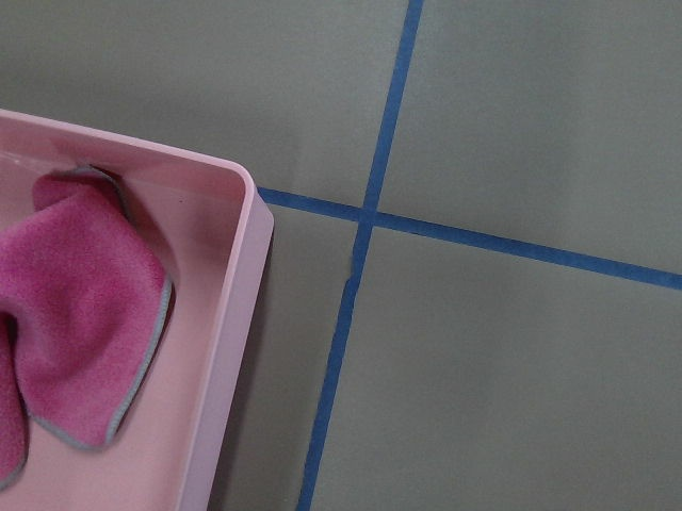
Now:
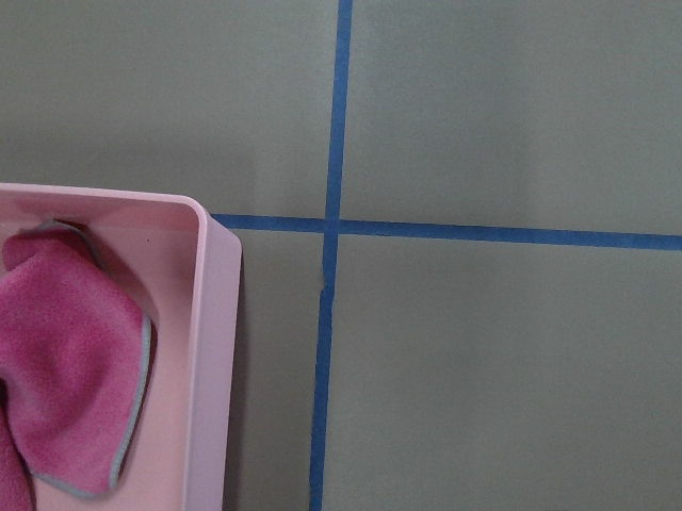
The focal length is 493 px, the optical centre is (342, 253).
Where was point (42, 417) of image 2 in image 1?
[49, 362]
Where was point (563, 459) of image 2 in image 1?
[563, 487]
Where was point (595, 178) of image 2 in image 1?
[642, 210]
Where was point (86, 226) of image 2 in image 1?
[121, 177]
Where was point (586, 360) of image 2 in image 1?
[603, 392]
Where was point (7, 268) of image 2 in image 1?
[37, 207]
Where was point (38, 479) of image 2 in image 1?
[35, 422]
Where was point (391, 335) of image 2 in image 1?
[410, 336]
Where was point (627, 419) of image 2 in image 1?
[634, 458]
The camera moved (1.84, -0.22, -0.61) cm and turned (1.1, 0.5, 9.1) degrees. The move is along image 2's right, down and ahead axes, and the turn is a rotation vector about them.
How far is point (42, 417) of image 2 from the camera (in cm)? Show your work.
In image 1: (49, 362)
Lens distortion: small
Corrected for the turn = (49, 362) rotated by (-1.1, -0.5, -9.1) degrees = (64, 418)
Parallax in x = 64 - 42 = 22 px
Pixels from centre = 64 - 342 = -278 px
Depth = (focal length * move right - pixels from centre * move ahead) / parallax = (493 * 1.84 - (-278) * (-0.61)) / 22 = (907.12 - 169.58) / 22 = 737.54 / 22 = 33.5 cm
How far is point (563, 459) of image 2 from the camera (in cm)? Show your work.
In image 1: (563, 487)
Lens distortion: small
Corrected for the turn = (563, 487) rotated by (-1.1, -0.5, -9.1) degrees = (595, 460)
Parallax in x = 595 - 563 = 32 px
Pixels from centre = 595 - 342 = 253 px
Depth = (focal length * move right - pixels from centre * move ahead) / parallax = (493 * 1.84 - 253 * (-0.61)) / 32 = (907.12 - (-154.33)) / 32 = 1061.45 / 32 = 33.2 cm
